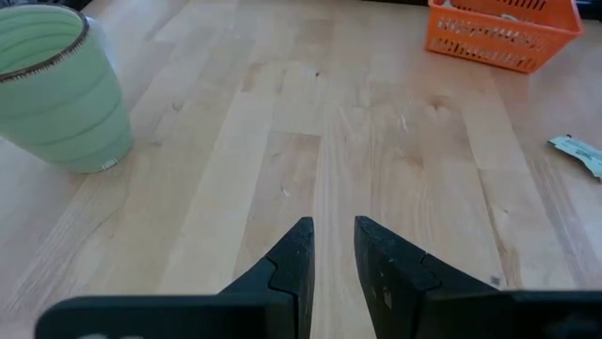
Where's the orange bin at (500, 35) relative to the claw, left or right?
right
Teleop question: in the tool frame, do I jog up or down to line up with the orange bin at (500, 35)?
up
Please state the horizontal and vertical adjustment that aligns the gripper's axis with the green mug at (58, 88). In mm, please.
158 to the left; 41 up
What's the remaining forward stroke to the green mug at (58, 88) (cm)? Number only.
9.1
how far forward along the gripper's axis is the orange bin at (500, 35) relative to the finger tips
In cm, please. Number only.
26.0
